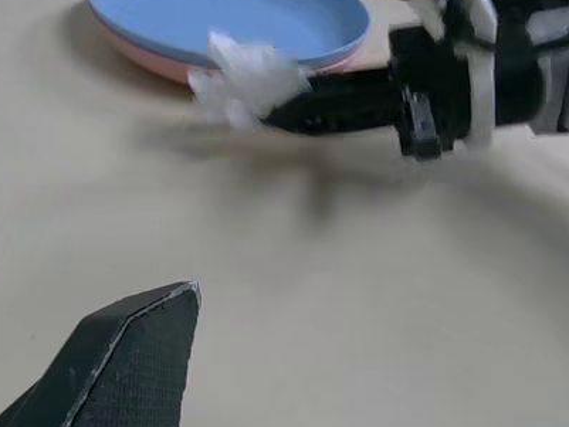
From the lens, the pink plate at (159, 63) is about 35.3 centimetres away.
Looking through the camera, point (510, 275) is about 27.1 centimetres away.
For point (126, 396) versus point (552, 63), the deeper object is point (552, 63).
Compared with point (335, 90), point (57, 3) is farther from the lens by 15.9 centimetres.
